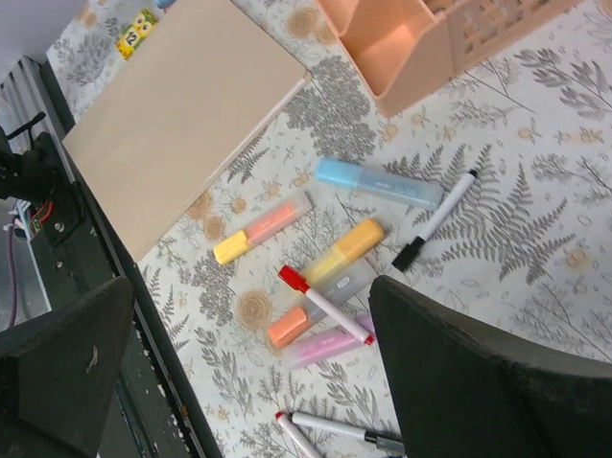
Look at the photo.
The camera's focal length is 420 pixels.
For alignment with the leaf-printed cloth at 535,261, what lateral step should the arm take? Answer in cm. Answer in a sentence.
The horizontal offset in the image from the tool tip to the leaf-printed cloth at 535,261 is 22.0 cm right.

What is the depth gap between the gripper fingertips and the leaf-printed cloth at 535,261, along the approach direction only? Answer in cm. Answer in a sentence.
In the pointing direction, the distance still to close between the jaws and the leaf-printed cloth at 535,261 is 10.7 cm.

